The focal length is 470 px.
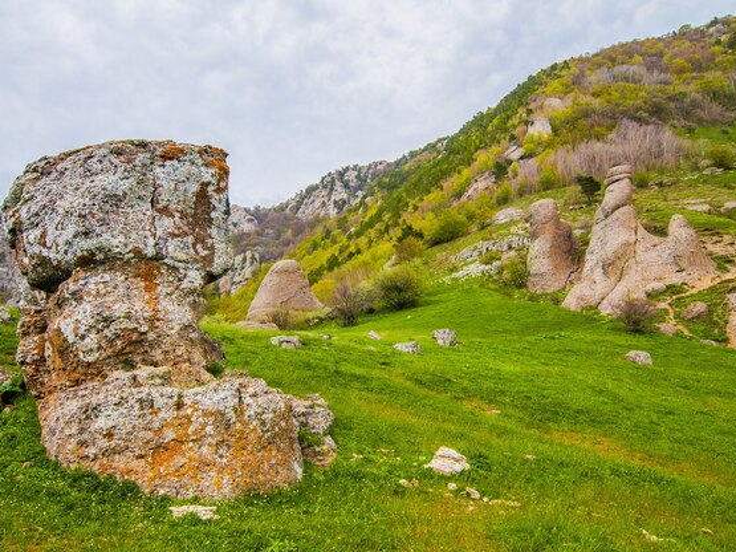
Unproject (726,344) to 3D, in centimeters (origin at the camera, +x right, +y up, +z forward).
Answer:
(2399, -459, 3136)

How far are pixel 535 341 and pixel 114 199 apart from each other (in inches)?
1154

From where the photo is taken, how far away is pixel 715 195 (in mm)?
58071

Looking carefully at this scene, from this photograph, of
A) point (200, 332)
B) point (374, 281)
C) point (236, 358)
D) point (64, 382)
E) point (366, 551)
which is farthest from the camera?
point (374, 281)

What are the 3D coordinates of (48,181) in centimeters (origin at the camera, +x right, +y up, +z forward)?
(-867, 257, 1283)

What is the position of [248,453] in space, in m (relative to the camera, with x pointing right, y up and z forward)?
(-2.40, -3.57, 9.48)

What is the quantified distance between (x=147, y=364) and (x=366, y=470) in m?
5.87

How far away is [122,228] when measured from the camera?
40.4 feet

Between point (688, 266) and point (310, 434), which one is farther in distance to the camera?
point (688, 266)

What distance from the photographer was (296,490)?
9.52m

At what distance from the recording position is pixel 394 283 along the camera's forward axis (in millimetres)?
54729

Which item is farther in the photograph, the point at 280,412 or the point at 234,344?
the point at 234,344

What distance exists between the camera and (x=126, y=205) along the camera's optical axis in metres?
12.6

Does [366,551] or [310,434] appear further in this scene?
[310,434]

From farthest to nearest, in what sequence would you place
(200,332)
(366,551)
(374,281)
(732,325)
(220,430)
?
(374,281)
(732,325)
(200,332)
(220,430)
(366,551)

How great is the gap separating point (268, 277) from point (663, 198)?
53.3 m

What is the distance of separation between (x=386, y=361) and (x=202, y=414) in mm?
14747

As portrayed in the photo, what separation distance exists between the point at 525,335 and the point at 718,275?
16151 millimetres

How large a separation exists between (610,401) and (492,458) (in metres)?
10.6

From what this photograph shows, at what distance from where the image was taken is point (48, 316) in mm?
12694

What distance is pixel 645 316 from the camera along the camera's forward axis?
3470cm

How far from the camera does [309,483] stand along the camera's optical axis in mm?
9961

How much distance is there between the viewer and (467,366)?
2415 centimetres
